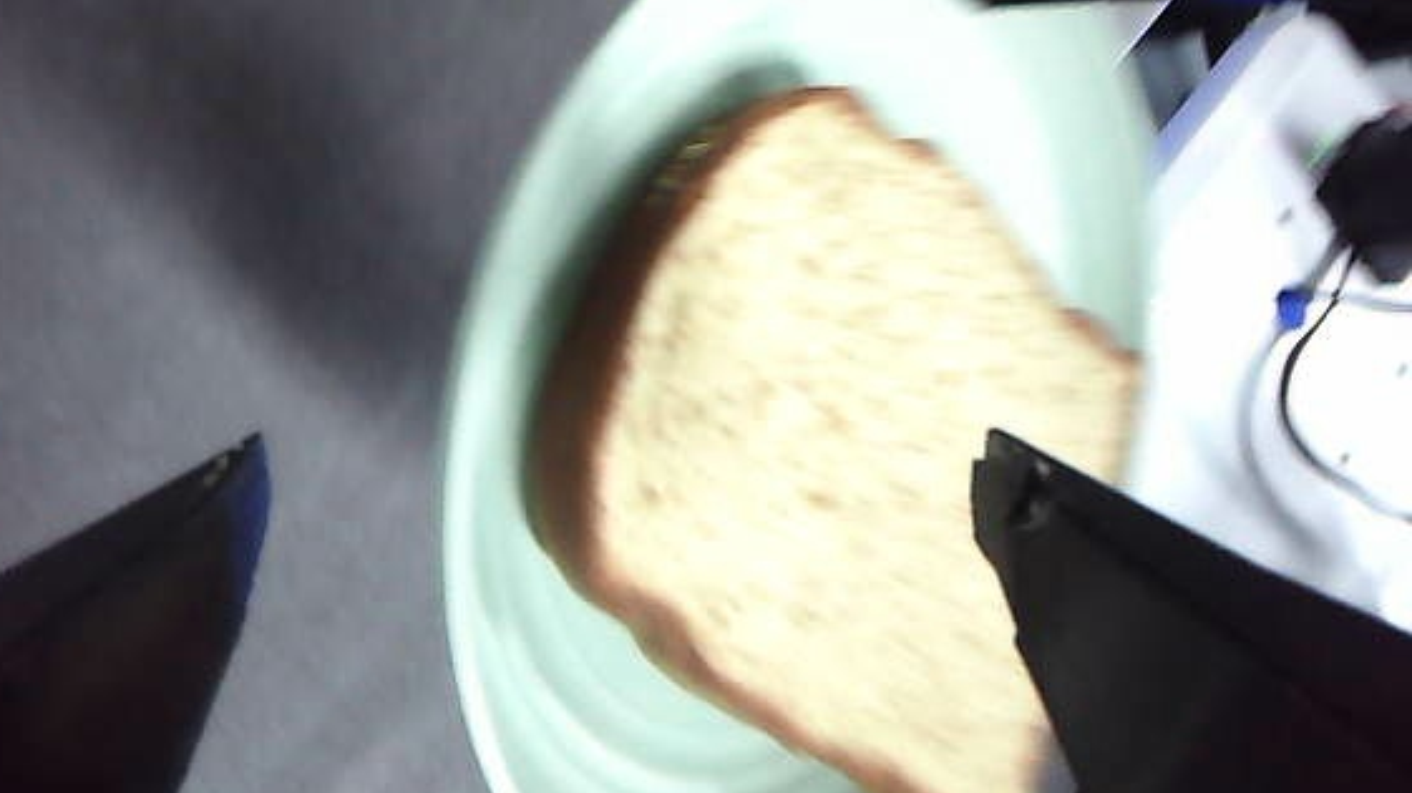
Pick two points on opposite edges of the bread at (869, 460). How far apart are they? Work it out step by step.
Actual size: about 11.3 cm
Edges: (716, 700), (1010, 240)
Apparent size = sqrt((1010 - 716)^2 + (700 - 240)^2) = 546 px
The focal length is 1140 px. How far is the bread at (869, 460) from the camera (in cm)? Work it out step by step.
Depth = focal length * actual size / apparent size = 1140 * 11.3 / 546 = 23.6 cm
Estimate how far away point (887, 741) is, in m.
0.22
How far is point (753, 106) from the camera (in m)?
0.22
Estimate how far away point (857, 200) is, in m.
0.23
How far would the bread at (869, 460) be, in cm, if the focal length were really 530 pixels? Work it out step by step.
Depth = focal length * actual size / apparent size = 530 * 11.3 / 546 = 11.0 cm
